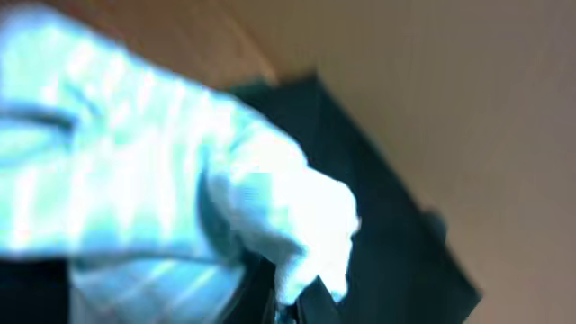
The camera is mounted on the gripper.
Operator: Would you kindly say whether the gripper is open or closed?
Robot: Hard to tell; it's too blurry
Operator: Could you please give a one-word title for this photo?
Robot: Fabric
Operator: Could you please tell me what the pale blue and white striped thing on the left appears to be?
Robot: A piece of striped cloth
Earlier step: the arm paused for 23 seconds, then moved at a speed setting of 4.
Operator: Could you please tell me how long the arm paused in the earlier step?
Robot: 23 seconds
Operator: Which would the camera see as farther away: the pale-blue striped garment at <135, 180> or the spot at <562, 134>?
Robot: The spot at <562, 134>.
